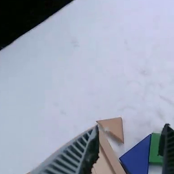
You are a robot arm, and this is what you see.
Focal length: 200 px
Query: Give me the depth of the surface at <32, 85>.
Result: 15.1 inches
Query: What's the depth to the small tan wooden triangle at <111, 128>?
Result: 10.7 inches
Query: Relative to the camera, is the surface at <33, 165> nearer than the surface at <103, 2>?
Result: yes
